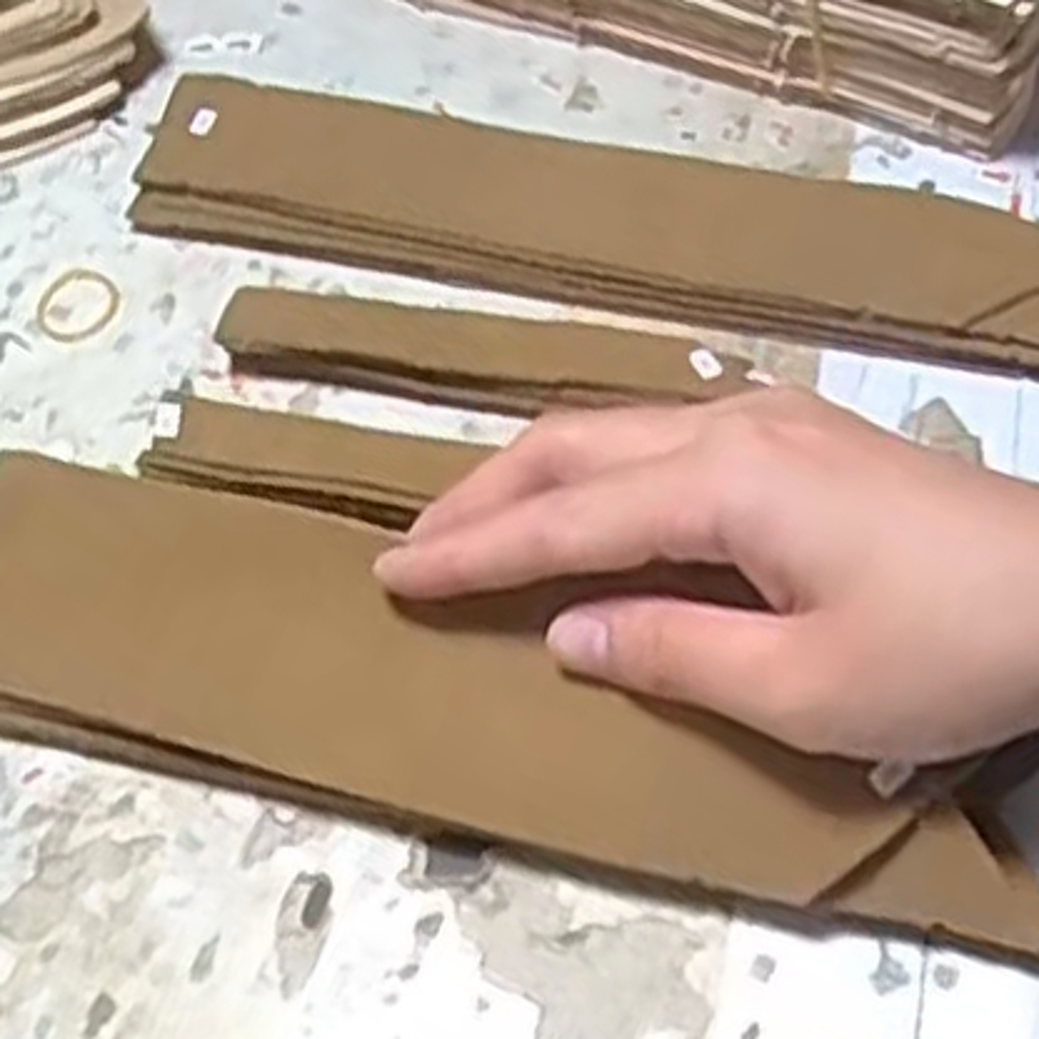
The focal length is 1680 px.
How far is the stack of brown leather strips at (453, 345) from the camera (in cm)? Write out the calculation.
Edge pixels: (217, 324), (750, 387)
True span ≈ 12.9 cm
Span in the image = √((750 - 217)² + (387 - 324)²) = 537 px
Distance = focal length × true span / span in the image = 1680 × 12.9 / 537 = 40.4 cm
